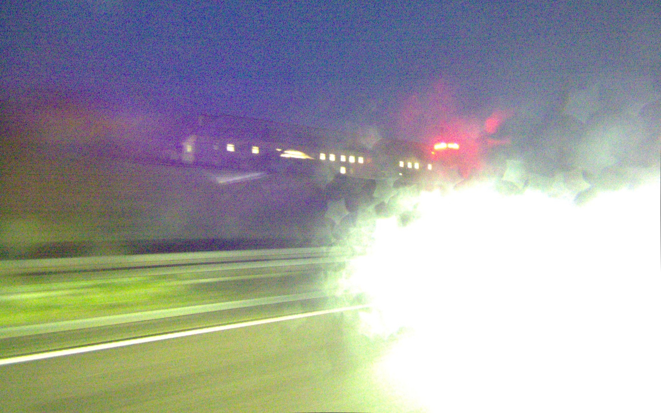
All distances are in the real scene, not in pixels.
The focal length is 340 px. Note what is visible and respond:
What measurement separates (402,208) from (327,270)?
268 cm

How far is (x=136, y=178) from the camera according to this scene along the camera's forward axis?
5.68 metres

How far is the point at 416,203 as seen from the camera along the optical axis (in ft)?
29.6

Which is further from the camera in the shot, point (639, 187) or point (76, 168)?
point (639, 187)

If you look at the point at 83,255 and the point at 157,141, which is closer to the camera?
the point at 83,255

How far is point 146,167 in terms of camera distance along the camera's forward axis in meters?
5.77

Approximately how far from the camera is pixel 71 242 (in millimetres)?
5255

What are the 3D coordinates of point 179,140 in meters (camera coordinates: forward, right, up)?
(6.00, -2.72, 1.17)

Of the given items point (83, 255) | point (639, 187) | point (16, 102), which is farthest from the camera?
point (639, 187)

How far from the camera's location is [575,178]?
41.1ft

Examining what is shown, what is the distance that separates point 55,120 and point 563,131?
894 inches

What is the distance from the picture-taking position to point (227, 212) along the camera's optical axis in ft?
21.1

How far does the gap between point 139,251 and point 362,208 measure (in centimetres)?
465

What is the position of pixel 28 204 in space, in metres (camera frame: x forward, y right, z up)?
(4.99, -4.49, 0.06)

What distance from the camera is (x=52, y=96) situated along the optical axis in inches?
204

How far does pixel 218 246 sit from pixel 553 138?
20.5 m

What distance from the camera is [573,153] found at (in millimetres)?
12677

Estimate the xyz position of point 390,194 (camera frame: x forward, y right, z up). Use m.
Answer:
(8.50, 1.44, 0.34)

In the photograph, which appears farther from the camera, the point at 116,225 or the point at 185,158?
the point at 185,158

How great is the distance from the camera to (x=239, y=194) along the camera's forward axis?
6569 mm

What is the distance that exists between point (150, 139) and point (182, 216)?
1.39 m

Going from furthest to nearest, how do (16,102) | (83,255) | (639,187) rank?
1. (639,187)
2. (16,102)
3. (83,255)

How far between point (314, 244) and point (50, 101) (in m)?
4.62
